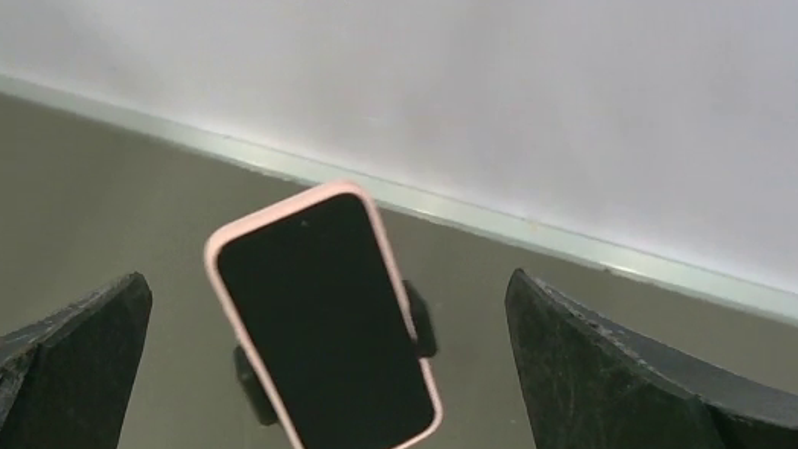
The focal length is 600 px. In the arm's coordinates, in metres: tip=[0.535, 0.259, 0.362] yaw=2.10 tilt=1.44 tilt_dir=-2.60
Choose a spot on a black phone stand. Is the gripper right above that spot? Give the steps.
Black phone stand: pixel (427, 346)
Spot straight below the gripper: (354, 432)
Gap right in the picture ≈ 0.036 m
Gap up in the picture ≈ 0.037 m
Picture right, in the arm's axes = (cos(yaw), sin(yaw)) = (cos(2.10), sin(2.10)) = (-0.505, 0.863)
Picture up, in the arm's axes = (-sin(yaw), cos(yaw)) = (-0.863, -0.505)
Move = gap right · picture right + gap up · picture up = 0.036 · (-0.505, 0.863) + 0.037 · (-0.863, -0.505) = (-0.050, 0.012) m
Goal = tip + move = (0.535, 0.259) + (-0.050, 0.012) = (0.485, 0.271) m
Distance to move = √((-0.050)² + 0.012²) = 0.051 m
Lined up (within 0.02 m)? 0.051 ≥ 0.02, so no
